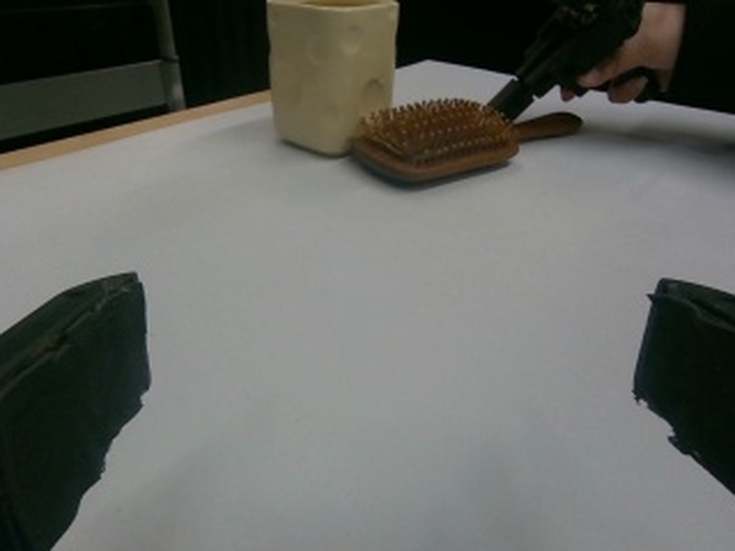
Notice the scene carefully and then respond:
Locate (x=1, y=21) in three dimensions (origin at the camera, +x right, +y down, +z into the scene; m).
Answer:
(-1.191, -0.826, 1.555)

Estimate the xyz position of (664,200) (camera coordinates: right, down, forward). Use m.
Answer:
(0.212, -0.053, 0.365)

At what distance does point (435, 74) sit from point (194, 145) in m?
0.370

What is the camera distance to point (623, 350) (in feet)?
0.752

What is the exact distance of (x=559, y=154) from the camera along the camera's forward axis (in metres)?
0.433

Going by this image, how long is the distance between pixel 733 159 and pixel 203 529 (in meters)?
0.498

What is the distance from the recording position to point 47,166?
37.3cm

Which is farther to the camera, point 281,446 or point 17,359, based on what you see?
point 281,446

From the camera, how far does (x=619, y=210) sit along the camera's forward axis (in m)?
0.350

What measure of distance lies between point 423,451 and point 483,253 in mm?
145

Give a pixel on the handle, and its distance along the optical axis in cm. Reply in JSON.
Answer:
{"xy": [547, 122], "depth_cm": 46.0}

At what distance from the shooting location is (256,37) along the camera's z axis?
2400mm

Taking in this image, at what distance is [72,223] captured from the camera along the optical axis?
30.1 centimetres

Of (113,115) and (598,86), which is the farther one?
(113,115)

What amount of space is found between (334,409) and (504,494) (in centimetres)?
6.7

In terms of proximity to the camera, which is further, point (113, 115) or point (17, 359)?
point (113, 115)

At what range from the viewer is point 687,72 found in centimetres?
41.9

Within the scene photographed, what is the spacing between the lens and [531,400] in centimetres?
20.1
